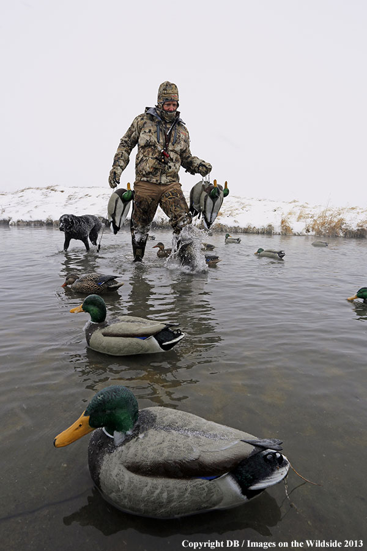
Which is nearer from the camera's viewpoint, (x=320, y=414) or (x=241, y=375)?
(x=320, y=414)

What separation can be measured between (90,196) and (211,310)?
2634 centimetres

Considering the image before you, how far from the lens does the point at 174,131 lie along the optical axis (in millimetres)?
7223

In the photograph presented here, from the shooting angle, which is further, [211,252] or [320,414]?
[211,252]

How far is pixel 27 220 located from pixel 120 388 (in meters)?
25.1

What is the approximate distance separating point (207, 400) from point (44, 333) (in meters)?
2.43

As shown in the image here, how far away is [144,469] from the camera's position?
1747 millimetres

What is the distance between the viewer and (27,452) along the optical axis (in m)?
2.14

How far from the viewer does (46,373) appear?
3.09 meters

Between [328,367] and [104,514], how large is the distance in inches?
98.8

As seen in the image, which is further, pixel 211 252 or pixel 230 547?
pixel 211 252

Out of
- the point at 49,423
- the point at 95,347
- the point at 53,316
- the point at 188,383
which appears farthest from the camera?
the point at 53,316

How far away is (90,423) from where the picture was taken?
192 centimetres

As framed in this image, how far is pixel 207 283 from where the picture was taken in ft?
23.3

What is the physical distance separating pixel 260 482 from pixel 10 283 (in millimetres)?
6493

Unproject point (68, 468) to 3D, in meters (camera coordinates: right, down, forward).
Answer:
(-0.73, 1.23, 2.04)

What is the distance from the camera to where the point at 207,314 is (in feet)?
16.1

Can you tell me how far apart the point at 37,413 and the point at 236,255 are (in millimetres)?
10265

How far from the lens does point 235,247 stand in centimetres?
1468

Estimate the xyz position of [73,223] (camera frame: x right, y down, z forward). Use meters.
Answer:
(-3.63, -1.70, 10.51)

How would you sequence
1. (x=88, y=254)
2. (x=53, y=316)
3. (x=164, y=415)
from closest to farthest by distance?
(x=164, y=415) → (x=53, y=316) → (x=88, y=254)

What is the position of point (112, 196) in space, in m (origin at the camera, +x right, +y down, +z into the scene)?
(-1.57, -1.73, 7.02)

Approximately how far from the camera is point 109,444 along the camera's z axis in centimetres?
192
